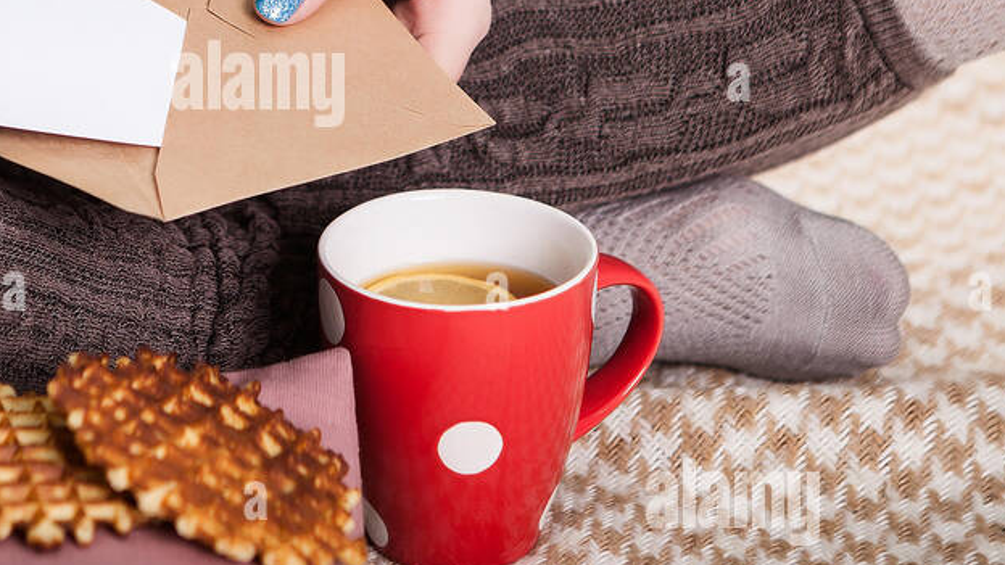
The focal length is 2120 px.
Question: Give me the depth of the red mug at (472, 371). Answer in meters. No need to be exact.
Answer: around 0.63 meters

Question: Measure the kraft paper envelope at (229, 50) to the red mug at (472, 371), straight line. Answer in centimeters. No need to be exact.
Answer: around 13 centimeters

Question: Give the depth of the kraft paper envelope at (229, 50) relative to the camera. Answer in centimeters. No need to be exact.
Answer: around 67 centimeters

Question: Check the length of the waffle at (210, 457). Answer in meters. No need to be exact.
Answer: around 0.10 meters

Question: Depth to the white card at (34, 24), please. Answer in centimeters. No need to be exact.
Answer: around 66 centimeters

